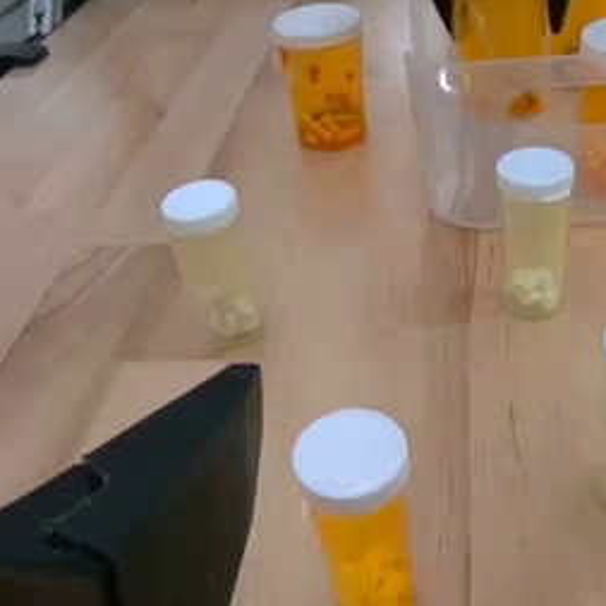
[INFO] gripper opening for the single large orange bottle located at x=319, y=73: 3.7 centimetres
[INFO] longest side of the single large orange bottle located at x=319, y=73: 7.4 centimetres
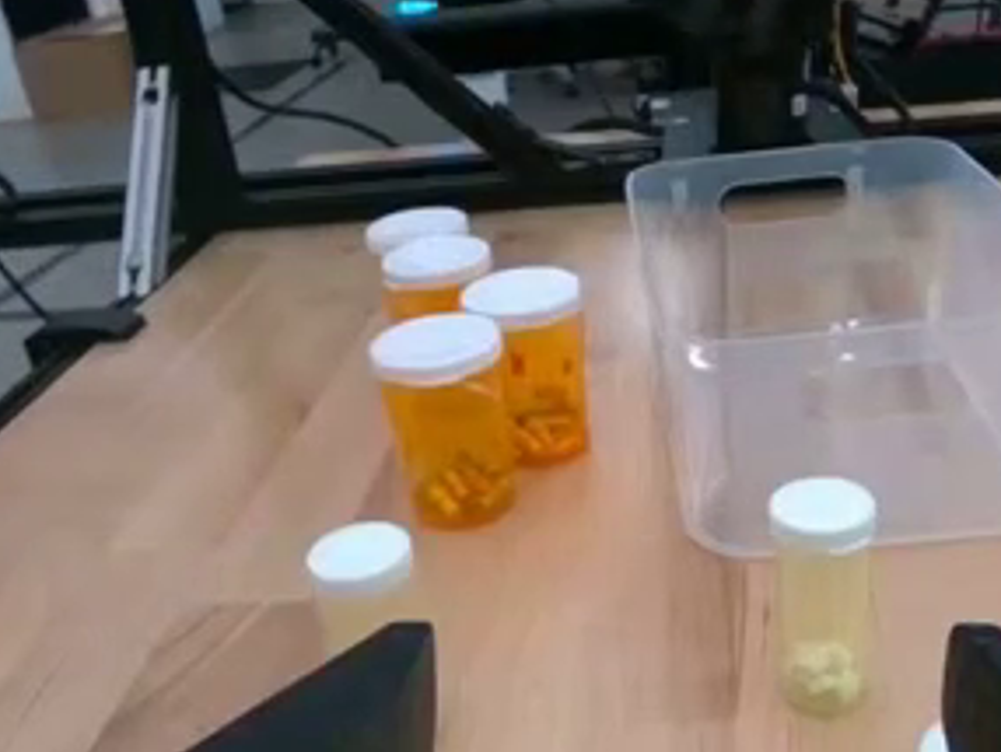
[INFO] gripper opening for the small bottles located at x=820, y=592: 2.3 centimetres
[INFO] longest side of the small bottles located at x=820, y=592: 6.2 centimetres
